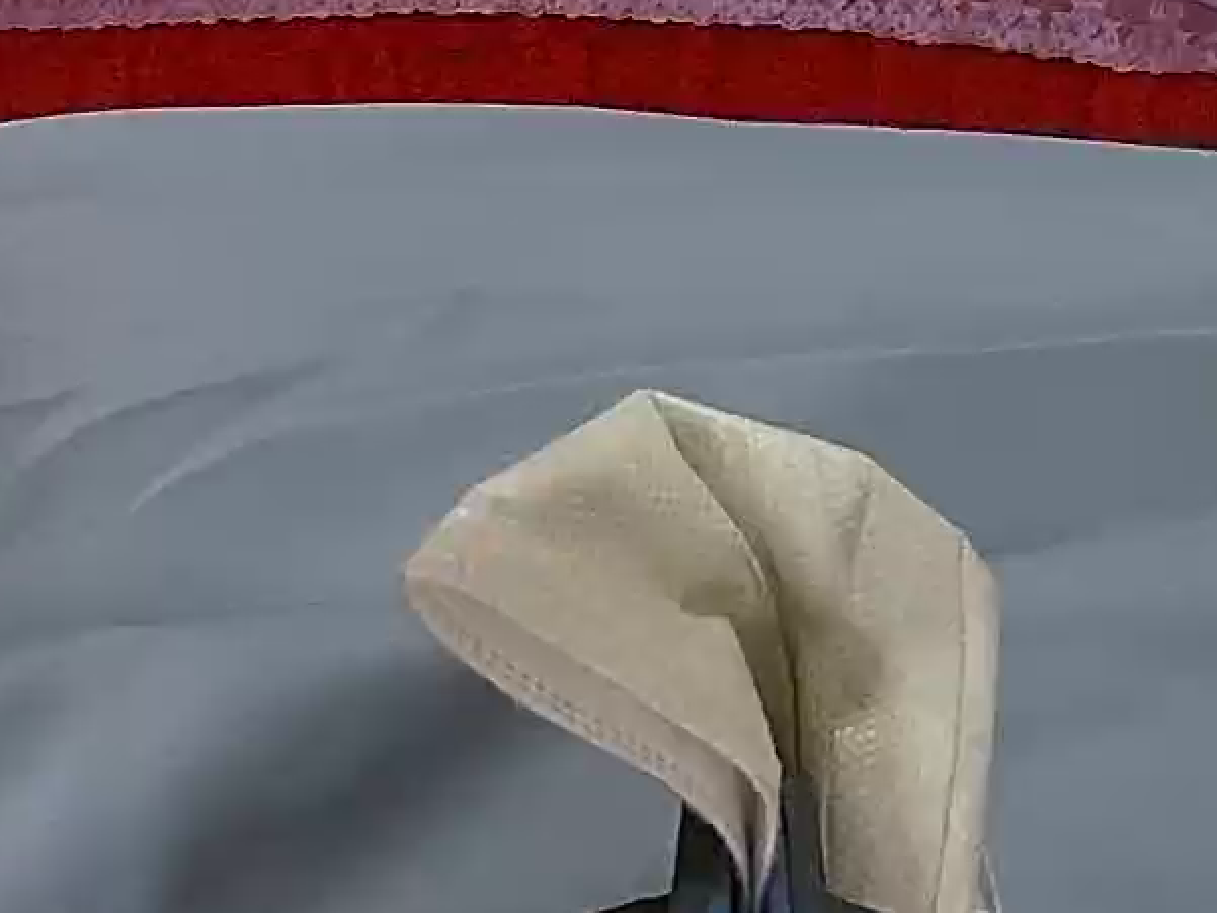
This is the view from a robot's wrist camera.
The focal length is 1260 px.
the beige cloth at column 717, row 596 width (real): 0.061 meters
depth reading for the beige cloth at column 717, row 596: 0.129 meters
